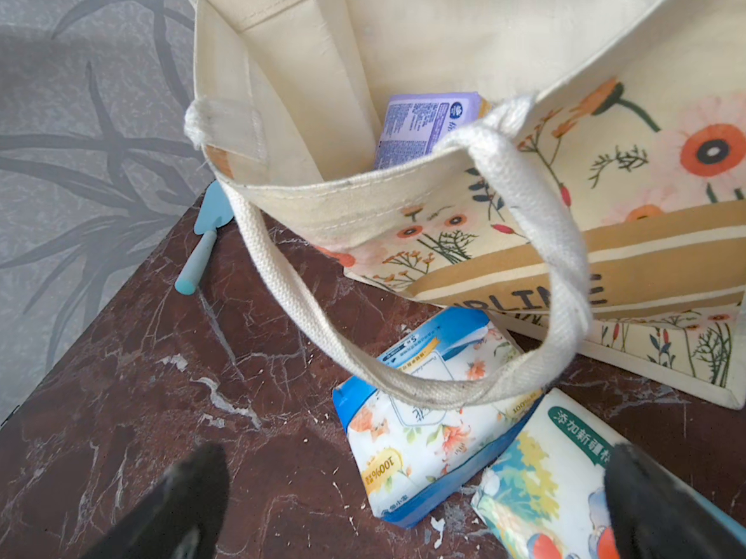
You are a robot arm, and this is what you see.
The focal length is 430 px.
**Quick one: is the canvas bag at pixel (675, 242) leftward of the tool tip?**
Nope.

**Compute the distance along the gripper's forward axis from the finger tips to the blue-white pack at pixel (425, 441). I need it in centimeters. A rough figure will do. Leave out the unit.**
12

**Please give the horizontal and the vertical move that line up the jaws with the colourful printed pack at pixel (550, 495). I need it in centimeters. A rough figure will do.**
right by 8; down by 15

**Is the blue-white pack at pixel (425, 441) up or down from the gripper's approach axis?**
down

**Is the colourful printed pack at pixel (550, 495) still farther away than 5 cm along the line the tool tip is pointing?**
Yep.

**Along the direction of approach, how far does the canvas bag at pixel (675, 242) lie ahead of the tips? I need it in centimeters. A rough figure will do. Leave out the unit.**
12

